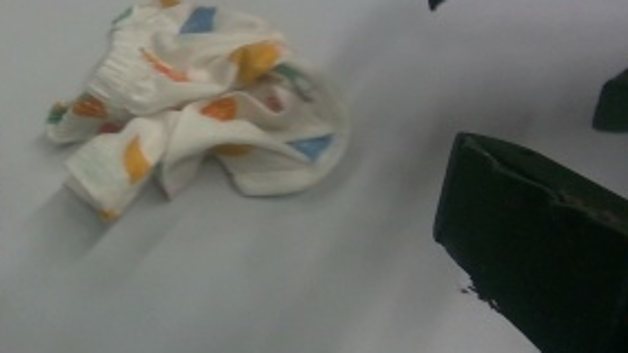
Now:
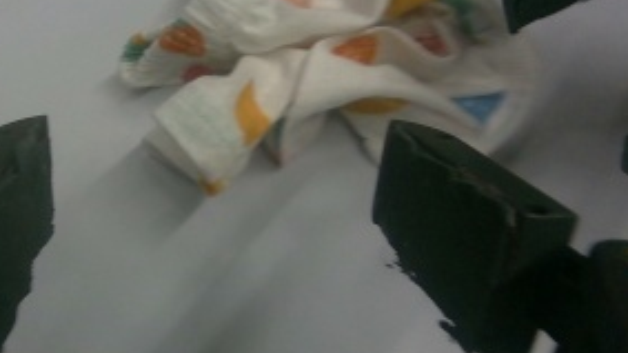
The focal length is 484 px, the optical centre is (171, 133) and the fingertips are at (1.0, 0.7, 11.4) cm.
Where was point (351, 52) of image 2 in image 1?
[216, 110]
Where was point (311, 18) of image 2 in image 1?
[181, 88]
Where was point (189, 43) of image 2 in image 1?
[94, 109]
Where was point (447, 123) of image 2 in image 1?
[286, 160]
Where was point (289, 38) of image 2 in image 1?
[167, 103]
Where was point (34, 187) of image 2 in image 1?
out of view
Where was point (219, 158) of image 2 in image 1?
[110, 193]
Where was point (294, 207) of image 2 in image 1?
[177, 229]
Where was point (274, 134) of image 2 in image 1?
[158, 174]
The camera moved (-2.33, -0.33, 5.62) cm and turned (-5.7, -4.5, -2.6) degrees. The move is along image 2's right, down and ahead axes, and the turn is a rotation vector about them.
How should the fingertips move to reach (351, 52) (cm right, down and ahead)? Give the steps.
Same point in image 1: (216, 110)
Lens distortion: small
Without the rotation = (216, 110) rotated by (5.7, 4.5, 2.6) degrees = (257, 64)
Disparity in x = 257 - 351 = -94 px
Pixels from centre = 257 - 171 = 86 px
Depth = (focal length × move right - pixels from centre × move ahead) / disparity = (484 × (-2.33) - 86 × 5.62) / (-94) = (-1127.72 - 483.32) / (-94) = -1611.04 / (-94) = 17.1 cm
Right of the camera = (x - centre x) × depth / focal length = (351 - 171) × 17.1 / 484 = 6.4 cm
Down from the camera = (y - centre y) × depth / focal length = (52 - 133) × 17.1 / 484 = -2.9 cm
From the fingertips = (right, down, depth) - fingertips = (6.4, -2.9, 17.1) - (1.0, 0.7, 11.4) = (5.4, -3.6, 5.7) cm
Between the fingers? no
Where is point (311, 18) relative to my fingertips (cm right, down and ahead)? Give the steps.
Same point in image 1: (181, 88)
Lens distortion: small
Without the rotation = (181, 88) rotated by (5.7, 4.5, 2.6) degrees = (223, 40)
Disparity in x = 223 - 311 = -88 px
Pixels from centre = 223 - 171 = 52 px
Depth = (focal length × move right - pixels from centre × move ahead) / disparity = (484 × (-2.33) - 52 × 5.62) / (-88) = (-1127.72 - 292.24) / (-88) = -1419.96 / (-88) = 16.1 cm
Right of the camera = (x - centre x) × depth / focal length = (311 - 171) × 16.1 / 484 = 4.7 cm
Down from the camera = (y - centre y) × depth / focal length = (18 - 133) × 16.1 / 484 = -3.8 cm
From the fingertips = (right, down, depth) - fingertips = (4.7, -3.8, 16.1) - (1.0, 0.7, 11.4) = (3.7, -4.5, 4.7) cm
Between the fingers? no
